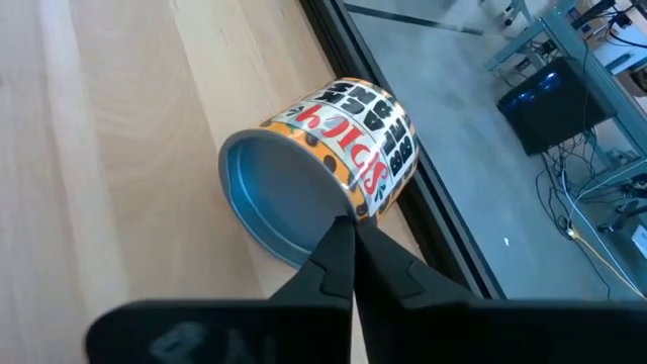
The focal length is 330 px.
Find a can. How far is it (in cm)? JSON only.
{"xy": [319, 166], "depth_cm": 10.8}
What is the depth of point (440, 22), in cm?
277.2
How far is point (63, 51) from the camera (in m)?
0.146
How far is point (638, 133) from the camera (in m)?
2.016
